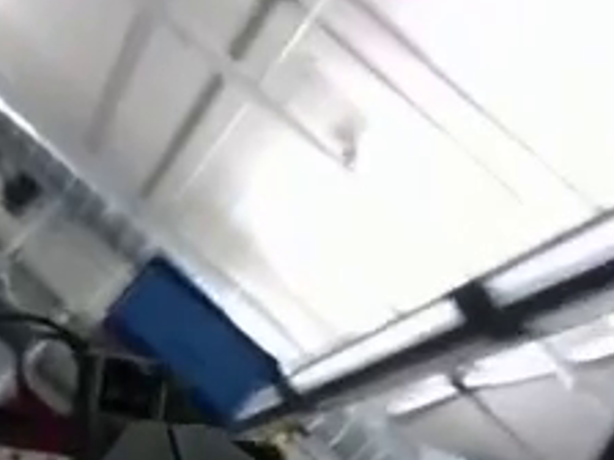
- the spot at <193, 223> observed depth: 440 cm
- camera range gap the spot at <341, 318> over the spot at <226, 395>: 204 cm
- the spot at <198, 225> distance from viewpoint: 439 cm
